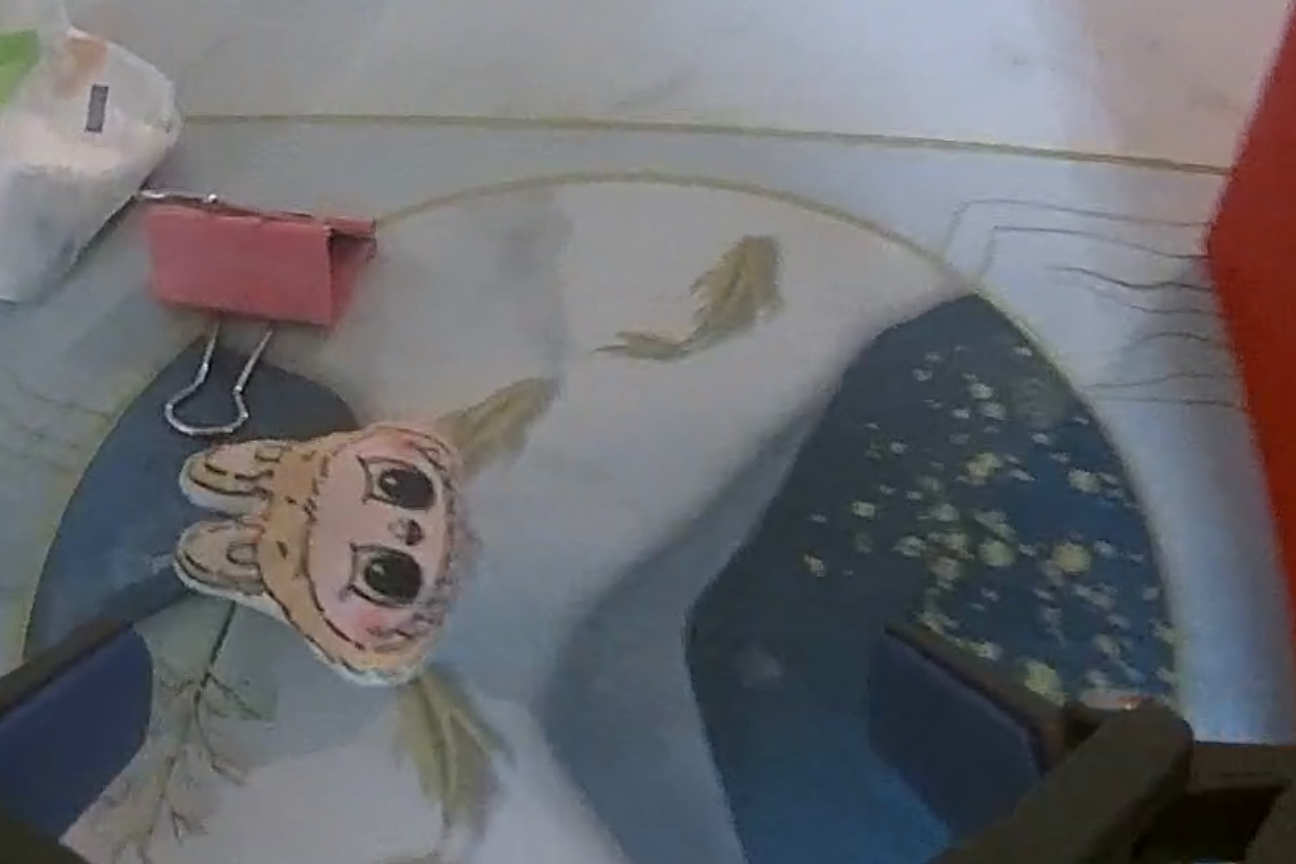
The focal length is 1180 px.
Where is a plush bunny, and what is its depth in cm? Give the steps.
Location: (342, 537)
Endpoints: (187, 533), (465, 561)
Span in pixels = sqrt((465 - 187)^2 + (561 - 533)^2) = 279 px
Actual span ≈ 5.6 cm
Distance from the camera = focal length * actual span / span in pixels = 1180 * 5.6 / 279 = 23.7 cm
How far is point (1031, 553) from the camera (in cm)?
23.1
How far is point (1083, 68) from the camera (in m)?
0.33
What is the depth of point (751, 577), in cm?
23.7
